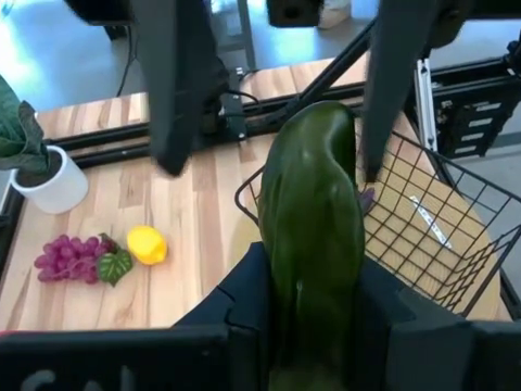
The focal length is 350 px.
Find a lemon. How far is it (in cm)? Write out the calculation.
Position in the image: (148, 244)
Edges: (127, 245), (167, 245)
Span in the image = 167 - 127 = 40 px
Actual span ≈ 5.8 cm
Distance from the camera = focal length * actual span / span in the image = 350 * 5.8 / 40 = 50.8 cm
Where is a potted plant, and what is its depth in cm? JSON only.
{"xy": [24, 141], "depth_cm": 50.8}
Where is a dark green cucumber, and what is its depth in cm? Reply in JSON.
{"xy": [313, 206], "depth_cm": 7.8}
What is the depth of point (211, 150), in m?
0.67
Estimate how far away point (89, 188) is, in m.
0.65
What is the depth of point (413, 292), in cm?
7.2
